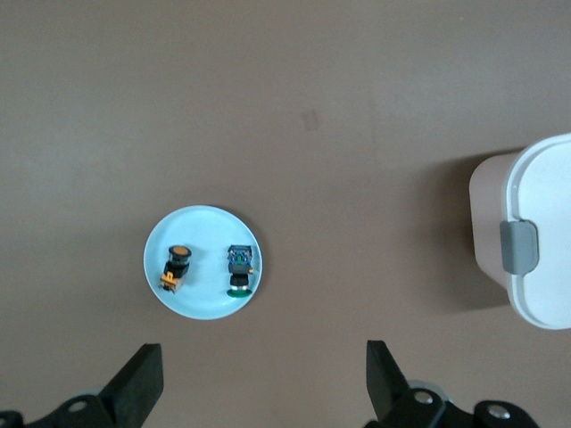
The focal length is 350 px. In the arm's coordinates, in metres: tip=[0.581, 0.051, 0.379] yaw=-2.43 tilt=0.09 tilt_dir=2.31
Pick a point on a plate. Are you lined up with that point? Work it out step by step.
Plate: pixel (207, 229)
Going straight down, the gripper lands at: (281, 213)
Error right in the image ≈ -0.117 m
Error up in the image ≈ -0.024 m
Image right, in the arm's axes = (cos(yaw), sin(yaw)) = (cos(-2.43), sin(-2.43)) = (-0.757, -0.653)
Image up, in the arm's axes = (-sin(yaw), cos(yaw)) = (0.653, -0.757)
Move = error right · image right + error up · image up = -0.117 · (-0.757, -0.653) + (-0.024) · (0.653, -0.757) = (0.073, 0.095) m
New position = tip + move = (0.581, 0.051) + (0.073, 0.095) = (0.654, 0.146) m
Length of the move = √(0.073² + 0.095²) = 0.120 m
Lined up (within 0.02 m)? 0.120 ≥ 0.02, so no
